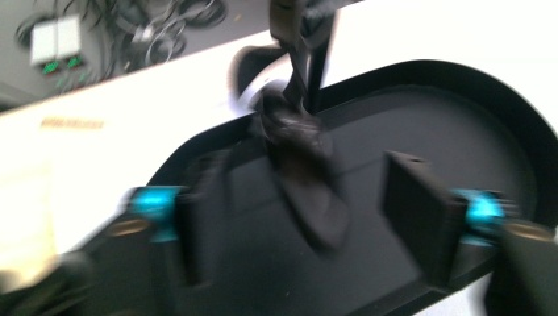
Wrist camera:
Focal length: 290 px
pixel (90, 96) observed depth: 28.2 centimeters.
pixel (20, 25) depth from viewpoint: 128.0 centimeters.
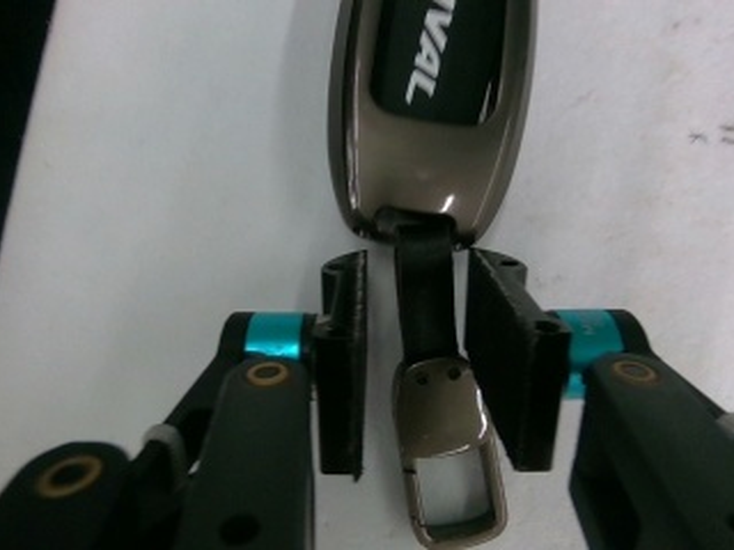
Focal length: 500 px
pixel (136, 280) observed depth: 11.1 centimeters.
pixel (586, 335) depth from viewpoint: 7.7 centimeters.
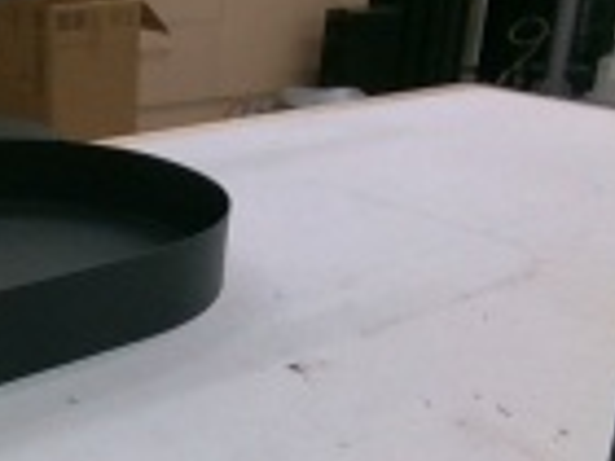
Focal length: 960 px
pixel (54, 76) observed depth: 223.6 centimeters.
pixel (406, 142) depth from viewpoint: 60.5 centimeters.
